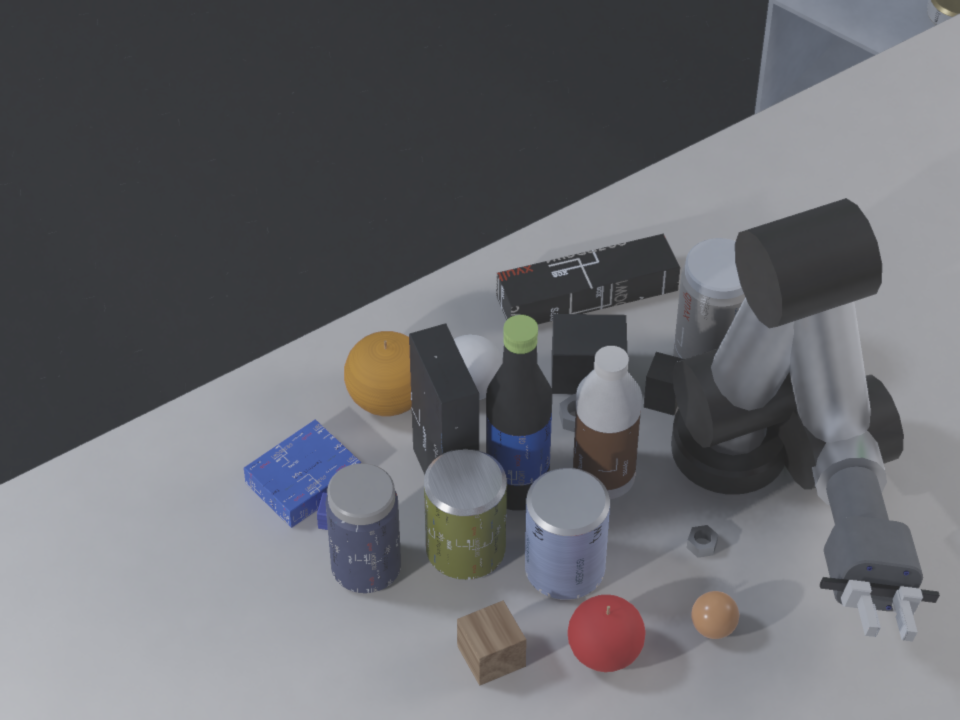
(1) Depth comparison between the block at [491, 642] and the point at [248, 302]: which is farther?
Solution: point at [248, 302]
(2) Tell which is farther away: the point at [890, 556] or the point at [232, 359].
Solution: point at [232, 359]
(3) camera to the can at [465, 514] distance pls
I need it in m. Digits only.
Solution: 2.09
